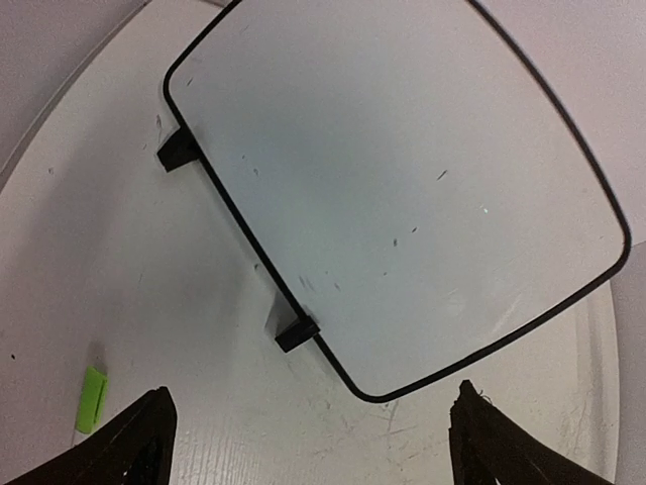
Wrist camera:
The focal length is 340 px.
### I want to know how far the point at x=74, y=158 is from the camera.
0.215 meters from the camera.

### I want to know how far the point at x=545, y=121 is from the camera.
0.152 meters from the camera.

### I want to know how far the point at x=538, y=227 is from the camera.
0.163 meters from the camera.

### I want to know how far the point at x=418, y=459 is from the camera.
0.257 meters from the camera.

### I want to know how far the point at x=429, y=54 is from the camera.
0.169 meters from the camera.

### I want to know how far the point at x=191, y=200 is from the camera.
0.251 meters from the camera.

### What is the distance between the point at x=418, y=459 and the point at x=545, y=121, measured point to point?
Roughly 0.286 meters in a straight line.

